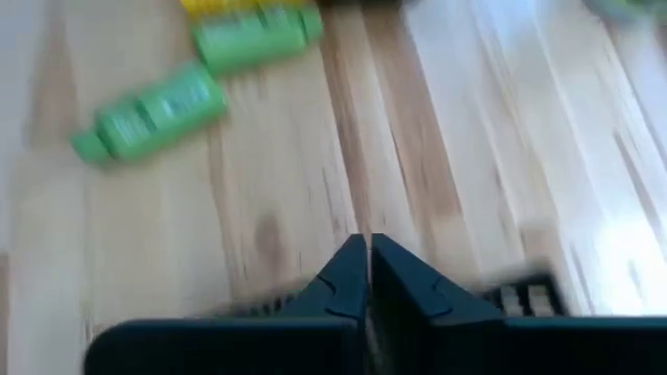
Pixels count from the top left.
The true length of the green bottle @ [147, 120], not its pixel size, is 9.8cm.
